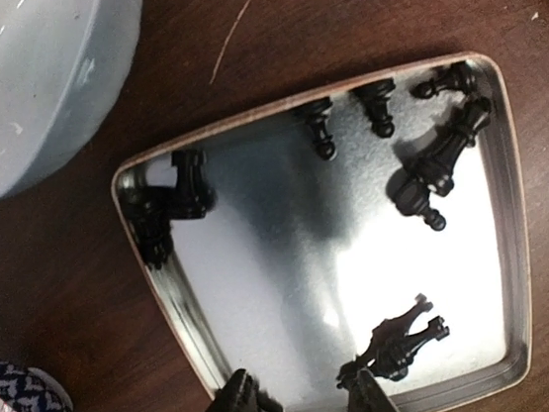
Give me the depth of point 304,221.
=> around 13.9 centimetres
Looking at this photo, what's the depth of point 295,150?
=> around 13.3 centimetres
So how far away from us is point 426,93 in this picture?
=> around 11.7 centimetres
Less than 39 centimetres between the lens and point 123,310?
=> yes
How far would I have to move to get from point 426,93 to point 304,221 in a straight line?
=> around 7.3 centimetres
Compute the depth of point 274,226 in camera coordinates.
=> around 14.1 centimetres
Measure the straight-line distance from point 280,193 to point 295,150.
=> around 1.9 centimetres
